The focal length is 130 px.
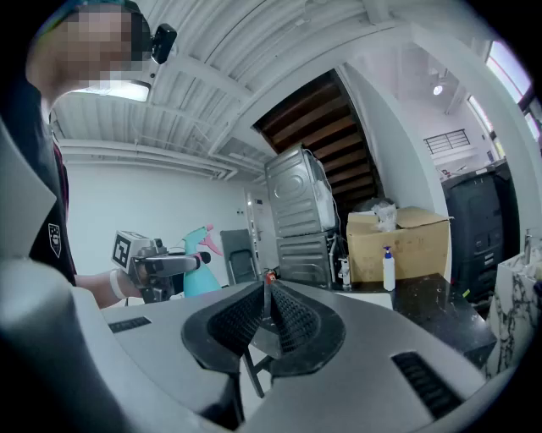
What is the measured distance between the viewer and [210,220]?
2.279 m

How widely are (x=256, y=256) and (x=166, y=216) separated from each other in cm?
185.5

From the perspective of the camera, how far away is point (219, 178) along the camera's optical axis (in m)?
2.625

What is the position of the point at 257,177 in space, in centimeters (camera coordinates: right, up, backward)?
(-33.2, 101.1, -326.9)

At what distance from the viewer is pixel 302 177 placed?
111.7 centimetres

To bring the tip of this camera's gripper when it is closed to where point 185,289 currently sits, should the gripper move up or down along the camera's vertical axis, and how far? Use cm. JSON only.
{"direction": "down", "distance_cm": 8.5}

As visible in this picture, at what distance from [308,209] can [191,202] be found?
6.705 ft

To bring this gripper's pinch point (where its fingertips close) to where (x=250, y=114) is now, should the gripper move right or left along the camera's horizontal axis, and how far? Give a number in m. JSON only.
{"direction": "left", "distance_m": 0.248}

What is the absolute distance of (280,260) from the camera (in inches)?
50.35

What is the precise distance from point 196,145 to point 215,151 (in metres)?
0.422

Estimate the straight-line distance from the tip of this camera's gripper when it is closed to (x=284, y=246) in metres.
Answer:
1.185

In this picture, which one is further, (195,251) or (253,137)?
(253,137)

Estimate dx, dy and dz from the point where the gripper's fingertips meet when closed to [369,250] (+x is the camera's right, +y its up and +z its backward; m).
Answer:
(0.532, -0.134, -0.459)

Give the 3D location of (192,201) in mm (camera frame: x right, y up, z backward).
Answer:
(-1421, 254, -2121)

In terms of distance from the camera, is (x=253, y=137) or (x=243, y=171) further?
(x=243, y=171)

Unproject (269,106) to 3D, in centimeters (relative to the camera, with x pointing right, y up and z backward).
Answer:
(-0.9, 132.1, -127.7)

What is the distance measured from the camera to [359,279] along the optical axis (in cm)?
60.7

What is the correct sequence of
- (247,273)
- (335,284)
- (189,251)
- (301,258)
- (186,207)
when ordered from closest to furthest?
(189,251) < (335,284) < (301,258) < (186,207) < (247,273)

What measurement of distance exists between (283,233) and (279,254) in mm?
230

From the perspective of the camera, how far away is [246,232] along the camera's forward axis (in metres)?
2.624

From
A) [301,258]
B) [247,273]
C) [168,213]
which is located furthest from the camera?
[247,273]

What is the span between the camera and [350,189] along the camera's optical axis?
2218 mm

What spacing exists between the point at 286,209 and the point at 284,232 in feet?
0.747

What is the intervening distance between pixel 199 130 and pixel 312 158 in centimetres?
167.2

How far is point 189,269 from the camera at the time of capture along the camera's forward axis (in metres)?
0.185

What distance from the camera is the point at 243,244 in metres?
2.479

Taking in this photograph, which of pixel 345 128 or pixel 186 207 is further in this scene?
pixel 186 207
